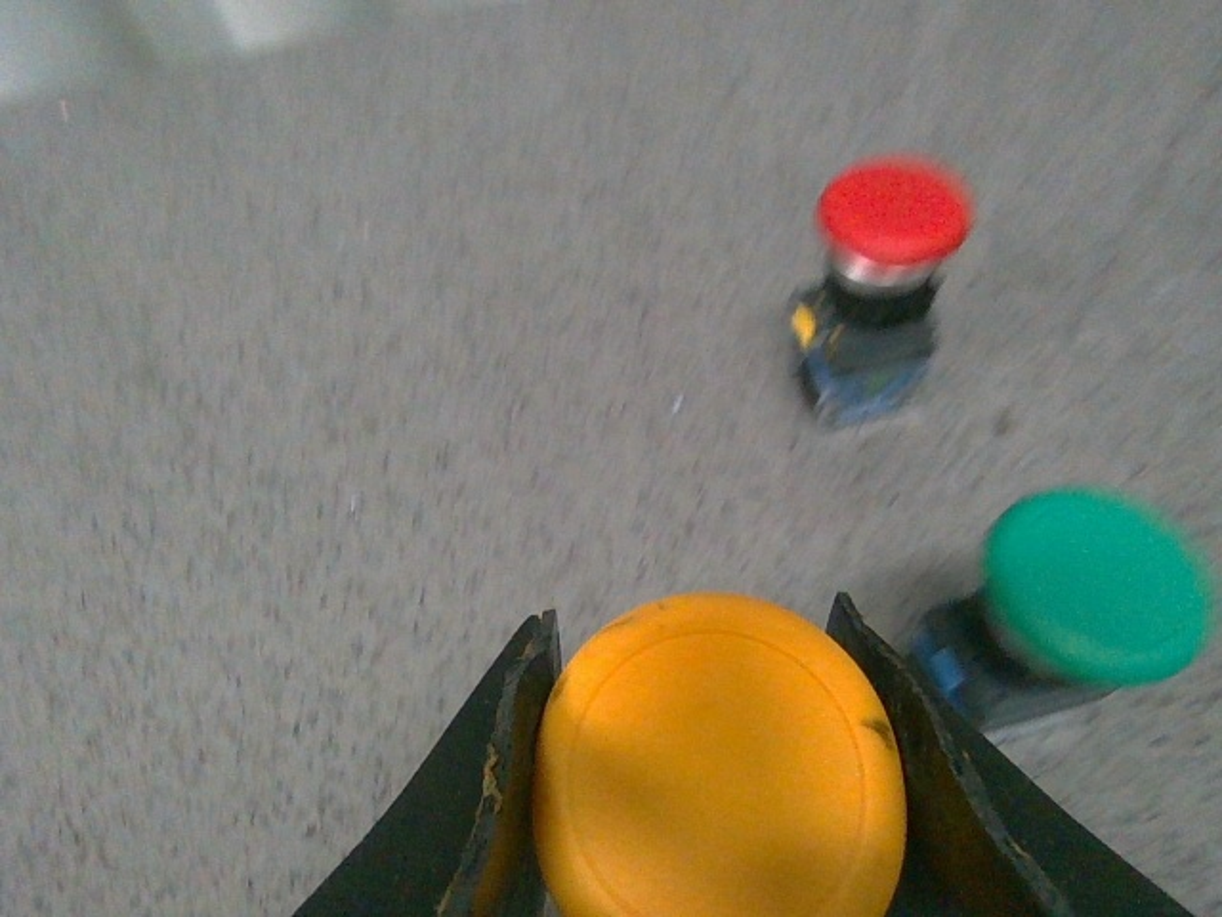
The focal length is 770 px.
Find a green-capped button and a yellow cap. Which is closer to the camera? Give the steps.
Green-capped button: pixel (1096, 591), depth ≈ 13.5 cm
Yellow cap: pixel (718, 774), depth ≈ 7.6 cm
Depths: 7.6 < 13.5
Closer: yellow cap
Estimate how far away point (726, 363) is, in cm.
26.6
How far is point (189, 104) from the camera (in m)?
0.41
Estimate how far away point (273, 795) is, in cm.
20.3
